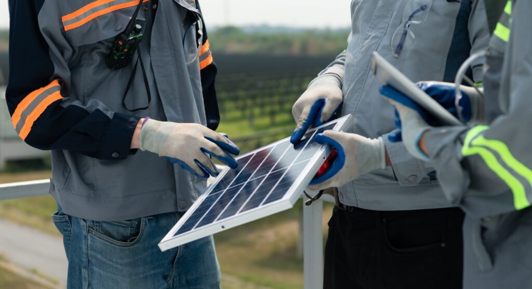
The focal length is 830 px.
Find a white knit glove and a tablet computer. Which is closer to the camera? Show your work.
White knit glove: at (187, 146), depth ~ 169.5 cm
Tablet computer: at (409, 88), depth ~ 133.9 cm
Depths: 133.9 < 169.5
Closer to the camera: tablet computer
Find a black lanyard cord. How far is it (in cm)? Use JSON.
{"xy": [131, 82], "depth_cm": 178.8}
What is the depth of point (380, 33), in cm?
171.1
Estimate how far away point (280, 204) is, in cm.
137.3
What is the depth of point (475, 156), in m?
1.296
